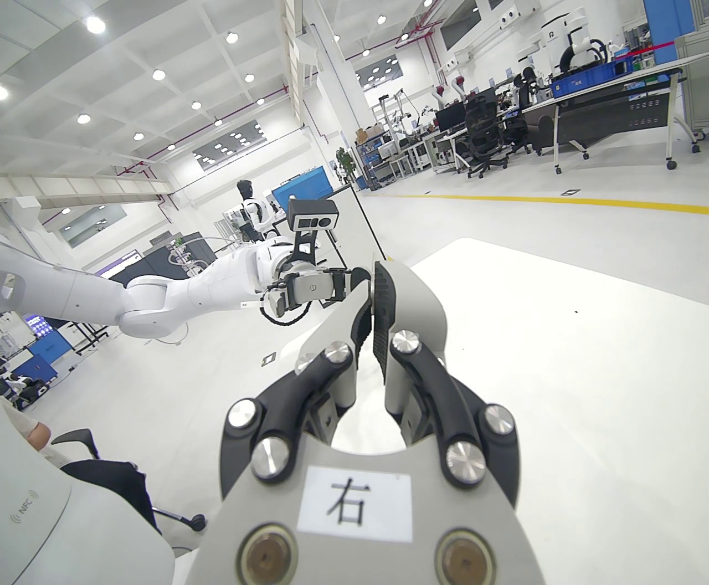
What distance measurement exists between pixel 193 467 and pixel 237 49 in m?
5.604

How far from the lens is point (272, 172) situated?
630.3 centimetres

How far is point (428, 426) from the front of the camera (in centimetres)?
7.2

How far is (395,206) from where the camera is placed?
16.180ft

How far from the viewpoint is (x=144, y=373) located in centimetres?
318.1

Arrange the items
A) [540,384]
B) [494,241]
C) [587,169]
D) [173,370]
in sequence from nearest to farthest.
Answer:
[540,384] < [494,241] < [587,169] < [173,370]

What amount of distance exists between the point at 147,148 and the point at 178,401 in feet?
19.161

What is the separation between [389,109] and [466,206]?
4255mm

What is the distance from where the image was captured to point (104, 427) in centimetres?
245.4

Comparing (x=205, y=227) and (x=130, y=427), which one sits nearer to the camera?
(x=130, y=427)

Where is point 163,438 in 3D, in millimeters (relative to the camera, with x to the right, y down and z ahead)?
(-1611, 1313, 1995)

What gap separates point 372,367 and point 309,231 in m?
0.263

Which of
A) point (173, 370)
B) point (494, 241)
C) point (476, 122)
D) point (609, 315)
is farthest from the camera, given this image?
point (476, 122)

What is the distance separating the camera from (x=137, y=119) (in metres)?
4.336

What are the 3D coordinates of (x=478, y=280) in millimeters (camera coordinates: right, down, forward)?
(243, 5, 547)

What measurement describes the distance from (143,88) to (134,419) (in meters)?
4.631

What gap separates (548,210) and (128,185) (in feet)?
24.624

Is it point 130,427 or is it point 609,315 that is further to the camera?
point 130,427

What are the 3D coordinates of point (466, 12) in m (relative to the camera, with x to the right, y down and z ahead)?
(2.352, -5.957, 5.599)

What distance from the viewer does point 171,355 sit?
341.7 centimetres

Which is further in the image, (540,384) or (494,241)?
(494,241)

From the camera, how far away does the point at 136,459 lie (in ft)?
6.204

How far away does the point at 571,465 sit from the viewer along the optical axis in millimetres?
228
